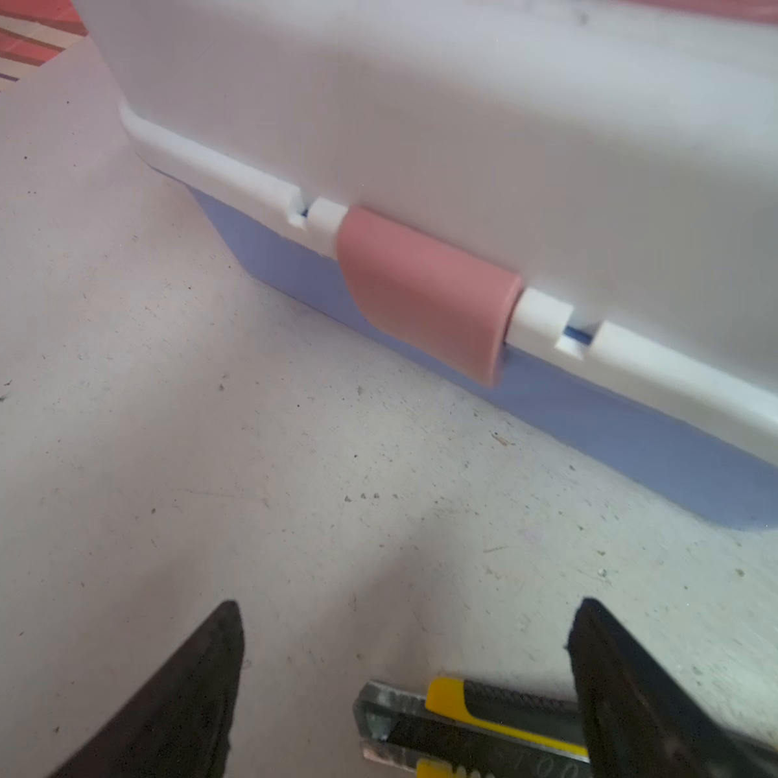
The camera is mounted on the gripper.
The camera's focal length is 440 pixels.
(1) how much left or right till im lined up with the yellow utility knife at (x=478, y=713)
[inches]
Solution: right by 0.9 in
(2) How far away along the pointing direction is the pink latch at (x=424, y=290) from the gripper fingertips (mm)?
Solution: 35 mm
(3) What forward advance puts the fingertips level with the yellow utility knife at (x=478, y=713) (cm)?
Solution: 1.3 cm
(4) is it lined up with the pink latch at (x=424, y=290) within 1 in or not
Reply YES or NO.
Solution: NO
